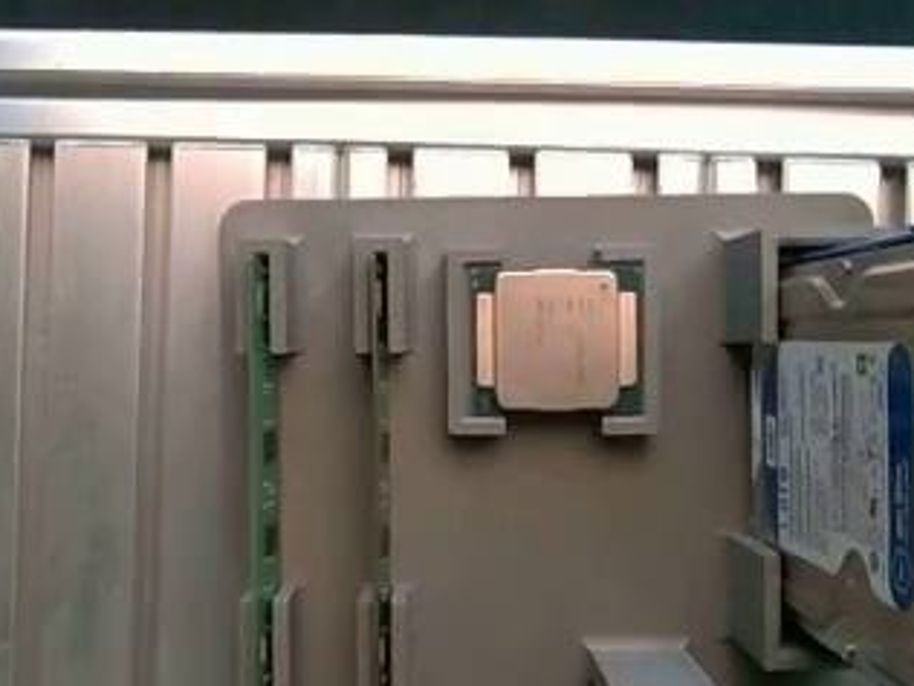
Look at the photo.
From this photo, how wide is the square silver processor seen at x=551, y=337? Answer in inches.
1.9 in.
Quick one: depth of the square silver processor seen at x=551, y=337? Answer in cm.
35.1 cm.
